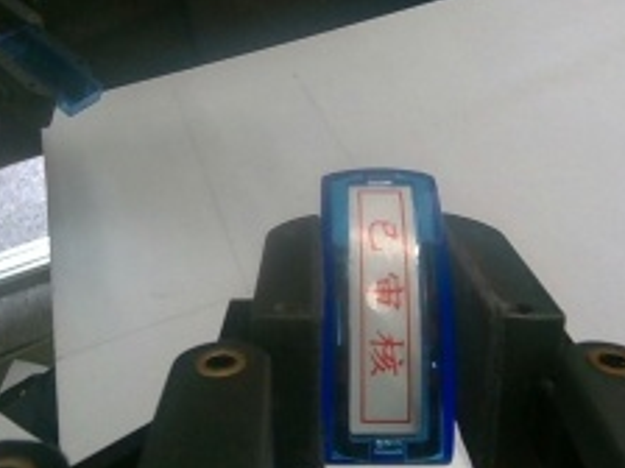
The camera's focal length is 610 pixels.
What depth would a depth sensor at the camera report for the blue stamp seen at (386, 313)? (Unit: cm)
About 9.0 cm

Find the distance between pixel (143, 385) and the camera. (Unit: cm)
About 30.4 cm

does the camera sit more than 70 cm from pixel (140, 26)
Write 1 for yes and 0 for no.
1

Tell me the distance between the camera and pixel (347, 268). (Unit: cm)
About 9.2 cm

From where the camera stands, is pixel (29, 29) or pixel (531, 129) closer?
Pixel (29, 29)

